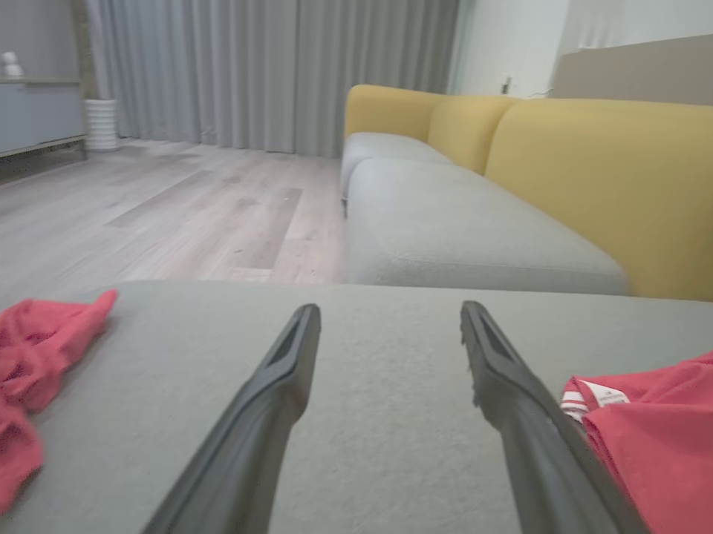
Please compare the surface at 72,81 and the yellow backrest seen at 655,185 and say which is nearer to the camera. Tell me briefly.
the yellow backrest seen at 655,185
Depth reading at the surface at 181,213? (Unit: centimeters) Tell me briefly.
Estimated at 179.0 cm.
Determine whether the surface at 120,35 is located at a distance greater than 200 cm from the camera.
Yes.
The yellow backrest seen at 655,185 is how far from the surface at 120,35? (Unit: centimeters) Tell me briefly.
Straight line: 416.3 cm.
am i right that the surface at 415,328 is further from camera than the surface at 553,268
No.
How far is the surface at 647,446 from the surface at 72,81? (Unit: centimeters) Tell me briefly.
321.9 cm
